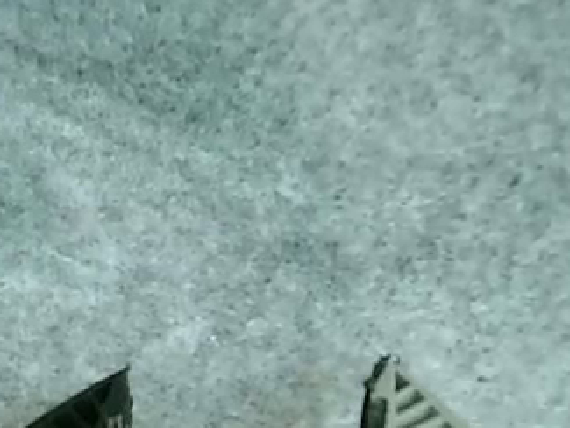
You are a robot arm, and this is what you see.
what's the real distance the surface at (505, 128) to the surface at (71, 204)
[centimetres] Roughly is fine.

Estimated: 7 centimetres.

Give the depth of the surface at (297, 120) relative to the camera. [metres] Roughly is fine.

About 0.13 metres.

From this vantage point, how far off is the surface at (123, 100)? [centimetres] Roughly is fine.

12 centimetres or so.

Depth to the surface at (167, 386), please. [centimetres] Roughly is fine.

Approximately 14 centimetres.

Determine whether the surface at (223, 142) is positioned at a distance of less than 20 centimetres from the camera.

Yes.

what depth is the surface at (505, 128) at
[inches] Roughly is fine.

It's 5 inches away.

